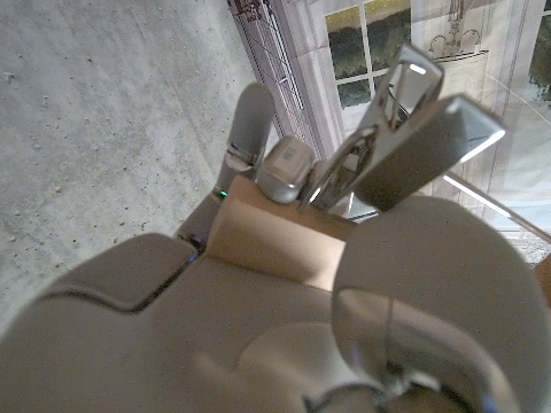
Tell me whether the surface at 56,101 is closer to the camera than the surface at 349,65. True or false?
True
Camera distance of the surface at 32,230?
Around 388 mm
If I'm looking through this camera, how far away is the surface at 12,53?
Around 364 mm
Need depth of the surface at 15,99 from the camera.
Around 368 mm
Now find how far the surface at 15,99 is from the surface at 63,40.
Around 110 mm
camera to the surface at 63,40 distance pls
Around 411 mm
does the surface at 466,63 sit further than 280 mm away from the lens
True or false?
True
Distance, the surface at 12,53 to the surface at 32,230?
Around 218 mm
